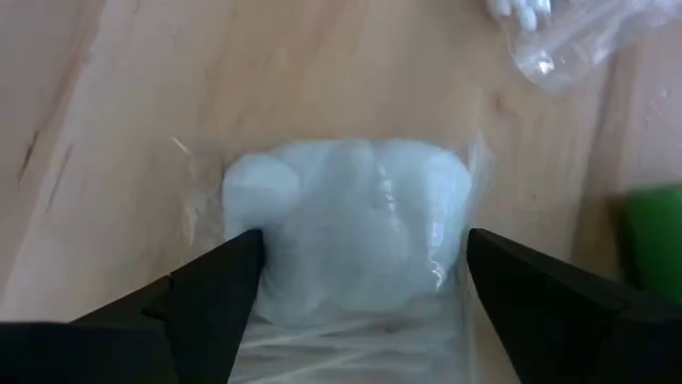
From the tips of the fingers, how far is it to the packet located at <346, 230>? -> 0.5 inches
